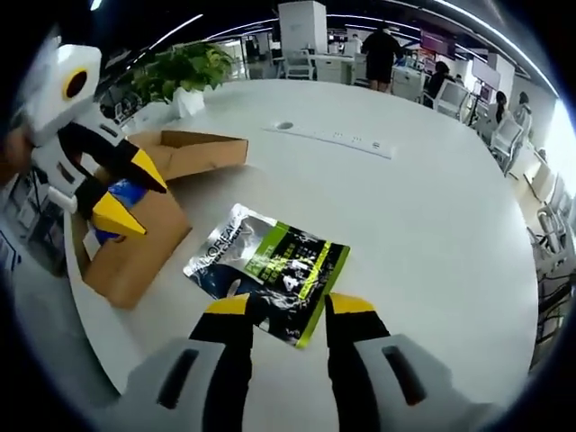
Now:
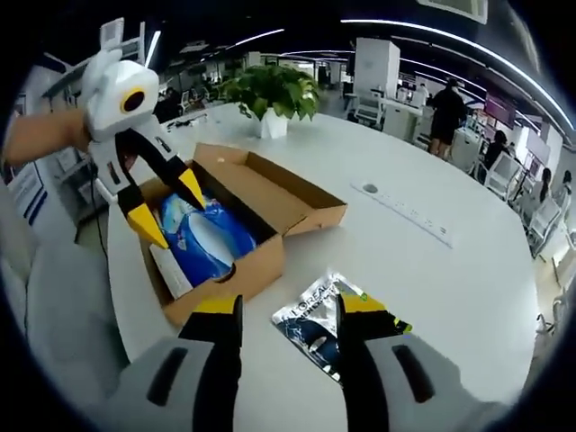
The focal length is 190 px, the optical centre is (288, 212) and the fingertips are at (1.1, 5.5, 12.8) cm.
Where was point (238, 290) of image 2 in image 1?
[149, 251]
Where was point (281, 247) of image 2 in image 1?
[174, 200]
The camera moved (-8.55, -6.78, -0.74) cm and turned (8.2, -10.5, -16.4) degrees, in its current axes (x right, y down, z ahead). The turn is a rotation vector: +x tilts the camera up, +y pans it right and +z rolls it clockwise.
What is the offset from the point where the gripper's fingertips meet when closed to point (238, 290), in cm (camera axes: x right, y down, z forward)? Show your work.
In image 1: (149, 251)
Lens distortion: too large to triangulate
Depth ~ 20.3 cm
Right of the camera ~ -5.9 cm
Down from the camera ~ 9.1 cm
From the fingertips = (right, down, depth) - fingertips = (-5.9, 9.1, 20.3) - (1.1, 5.5, 12.8) = (-7.0, 3.6, 7.5) cm
Between the fingers? no
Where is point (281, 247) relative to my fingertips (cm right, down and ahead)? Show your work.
In image 1: (174, 200)
Lens distortion: too large to triangulate
Depth ~ 22.3 cm
Right of the camera = (x - centre x) * depth / focal length = (281 - 288) * 22.3 / 190 = -0.8 cm
Down from the camera = (y - centre y) * depth / focal length = (247 - 212) * 22.3 / 190 = 4.1 cm
From the fingertips = (right, down, depth) - fingertips = (-0.8, 4.1, 22.3) - (1.1, 5.5, 12.8) = (-1.9, -1.4, 9.5) cm
Between the fingers? no
